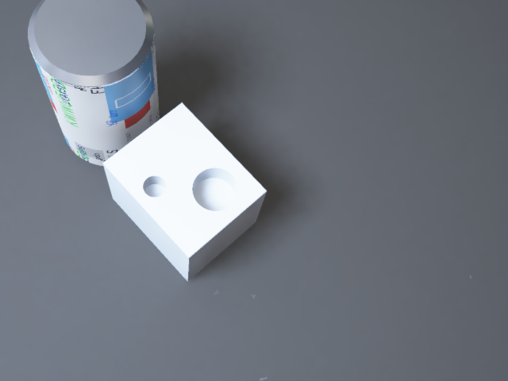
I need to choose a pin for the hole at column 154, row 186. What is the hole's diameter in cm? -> 1.3
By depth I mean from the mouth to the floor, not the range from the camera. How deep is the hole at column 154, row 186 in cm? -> 1.4
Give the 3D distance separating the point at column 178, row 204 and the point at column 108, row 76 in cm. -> 8.4
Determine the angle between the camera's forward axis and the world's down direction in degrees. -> 20
